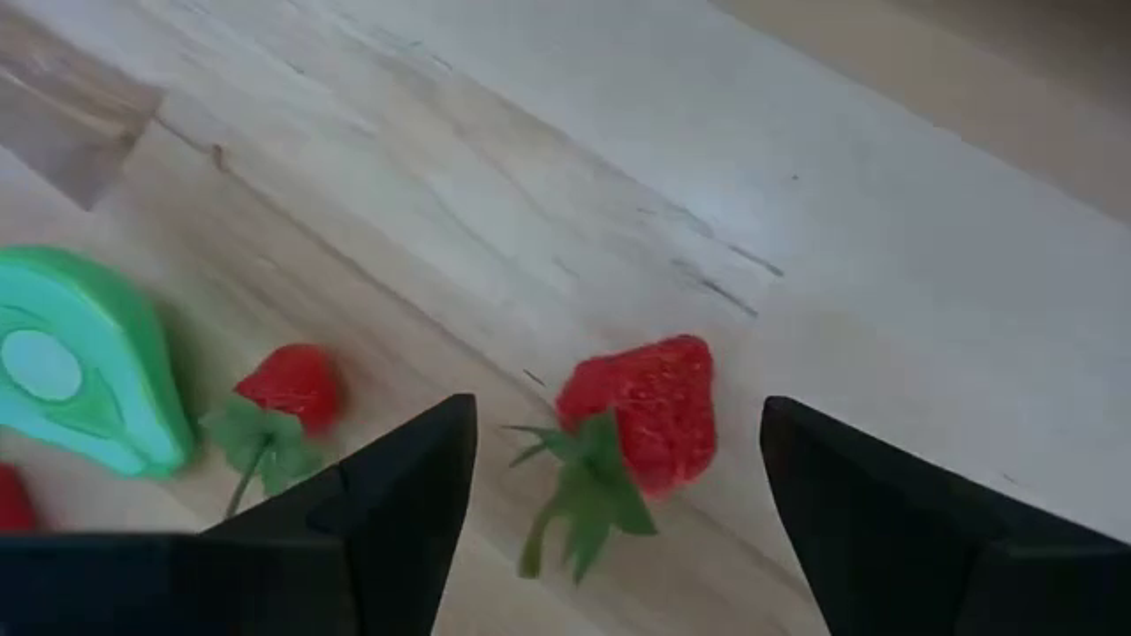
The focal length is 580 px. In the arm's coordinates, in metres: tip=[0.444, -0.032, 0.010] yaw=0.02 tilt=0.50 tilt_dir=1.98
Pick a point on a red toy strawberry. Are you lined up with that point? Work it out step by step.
Red toy strawberry: pixel (280, 407)
Where the gripper would land: (623, 420)
Offset right in the picture ≈ -0.075 m
Offset up in the picture ≈ 0.001 m
Picture right, in the arm's axes = (cos(yaw), sin(yaw)) = (cos(0.02), sin(0.02)) = (1.000, 0.020)
Picture up, in the arm's axes = (-sin(yaw), cos(yaw)) = (-0.020, 1.000)
Move = offset right × picture right + offset up × picture up = -0.075 × (1.000, 0.020) + 0.001 × (-0.020, 1.000) = (-0.075, -0.001) m
Goal = tip + move = (0.444, -0.032) + (-0.075, -0.001) = (0.369, -0.033) m
Length of the move = √((-0.075)² + (-0.001)²) = 0.075 m
Lined up (within 0.02 m)? 0.075 ≥ 0.02, so no
